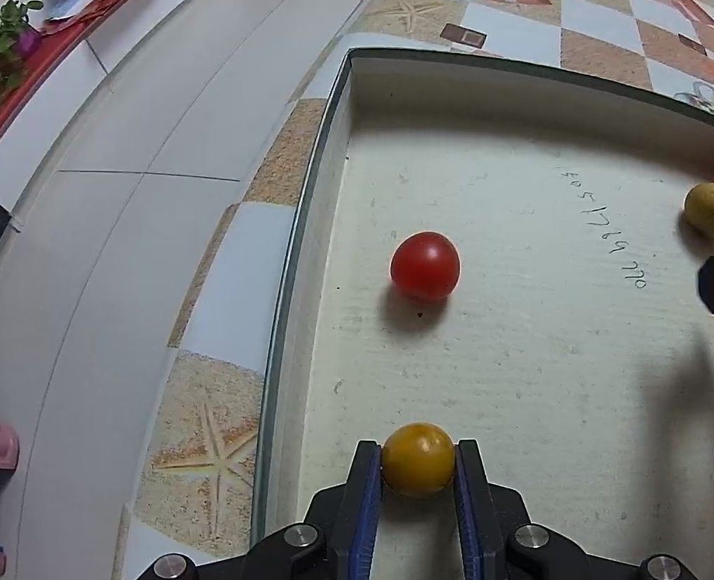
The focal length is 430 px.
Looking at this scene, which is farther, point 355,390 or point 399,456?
point 355,390

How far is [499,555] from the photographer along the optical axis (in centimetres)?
6.7

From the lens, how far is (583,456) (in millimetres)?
119

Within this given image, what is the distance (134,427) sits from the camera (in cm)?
73.7

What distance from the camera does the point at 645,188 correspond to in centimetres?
16.2

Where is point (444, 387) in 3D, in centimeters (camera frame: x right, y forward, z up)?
(2.8, 13.5, -3.2)

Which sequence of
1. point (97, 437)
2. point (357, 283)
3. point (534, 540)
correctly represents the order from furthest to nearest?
point (97, 437), point (357, 283), point (534, 540)

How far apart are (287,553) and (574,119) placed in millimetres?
201

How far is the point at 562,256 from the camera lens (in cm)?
15.0

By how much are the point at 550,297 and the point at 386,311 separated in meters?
0.059

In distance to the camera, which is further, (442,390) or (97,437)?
(97,437)

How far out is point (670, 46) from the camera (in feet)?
0.738

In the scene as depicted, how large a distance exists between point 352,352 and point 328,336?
0.42 inches

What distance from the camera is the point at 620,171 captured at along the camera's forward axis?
0.167 meters

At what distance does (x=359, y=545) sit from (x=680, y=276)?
0.161 m

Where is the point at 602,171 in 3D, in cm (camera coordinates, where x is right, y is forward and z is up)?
(10.8, 16.7, 5.7)

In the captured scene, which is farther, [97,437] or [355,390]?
[97,437]

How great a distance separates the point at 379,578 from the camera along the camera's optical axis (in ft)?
0.366

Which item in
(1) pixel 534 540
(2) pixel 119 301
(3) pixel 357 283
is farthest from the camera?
(2) pixel 119 301

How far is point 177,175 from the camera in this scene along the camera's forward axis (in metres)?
0.987

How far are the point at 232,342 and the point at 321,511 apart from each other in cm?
7.9

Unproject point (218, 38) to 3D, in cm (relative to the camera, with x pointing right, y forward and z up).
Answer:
(-50.1, 125.8, 87.0)

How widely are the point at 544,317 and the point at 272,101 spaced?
108.8 centimetres
